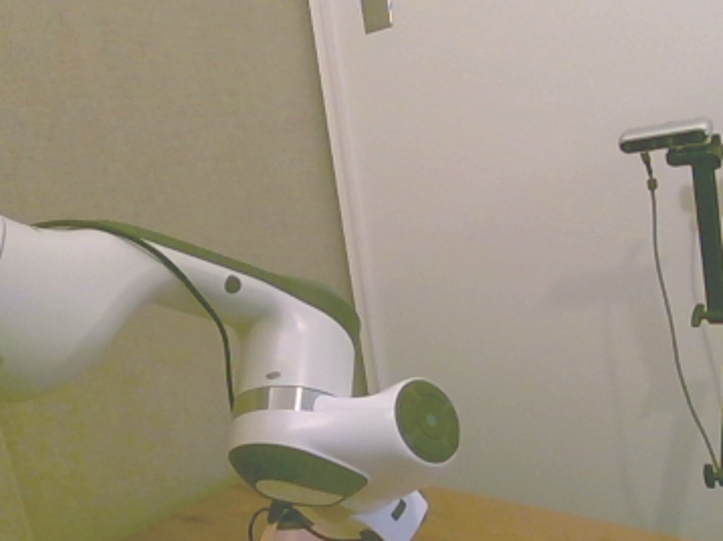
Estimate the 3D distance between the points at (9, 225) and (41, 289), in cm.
4.5
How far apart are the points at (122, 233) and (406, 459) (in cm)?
25.8
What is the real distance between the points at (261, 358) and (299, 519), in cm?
27.6
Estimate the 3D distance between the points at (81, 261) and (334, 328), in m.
0.212
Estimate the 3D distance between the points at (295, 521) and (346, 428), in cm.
28.7
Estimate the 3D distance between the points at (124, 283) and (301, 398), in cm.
15.8
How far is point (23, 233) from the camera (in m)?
0.463
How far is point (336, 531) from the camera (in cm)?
79.9
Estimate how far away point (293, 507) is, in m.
0.828
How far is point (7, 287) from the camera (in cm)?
43.7
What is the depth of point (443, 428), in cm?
62.1
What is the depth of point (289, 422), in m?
0.593
